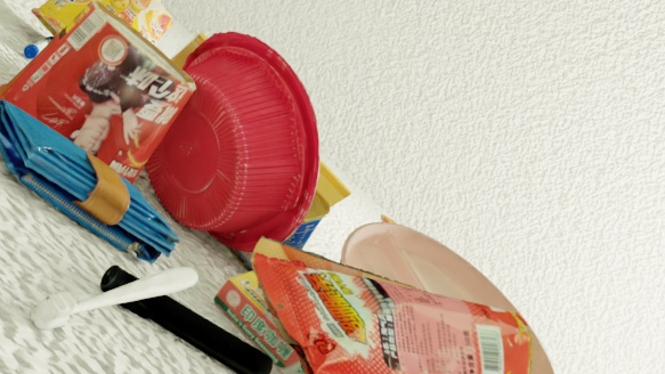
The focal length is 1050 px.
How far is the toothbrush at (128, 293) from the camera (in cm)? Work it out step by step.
Edge pixels: (30, 318), (196, 271)
Physical size parallel to the image plane ≈ 9.5 cm
Apparent size = sqrt((196 - 30)^2 + (318 - 271)^2) = 173 px
Distance from the camera = focal length * physical size / apparent size = 1050 * 9.5 / 173 = 57.7 cm
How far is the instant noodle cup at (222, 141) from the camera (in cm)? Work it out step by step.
Edge pixels: (232, 31), (233, 250)
Physical size parallel to the image plane ≈ 18.8 cm
Apparent size = sqrt((233 - 232)^2 + (250 - 31)^2) = 219 px
Distance from the camera = focal length * physical size / apparent size = 1050 * 18.8 / 219 = 90.1 cm
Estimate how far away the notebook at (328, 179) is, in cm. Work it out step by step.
Edge pixels: (189, 40), (331, 210)
Physical size parallel to the image plane ≈ 21.3 cm
Apparent size = sqrt((331 - 189)^2 + (210 - 40)^2) = 222 px
Distance from the camera = focal length * physical size / apparent size = 1050 * 21.3 / 222 = 100.7 cm
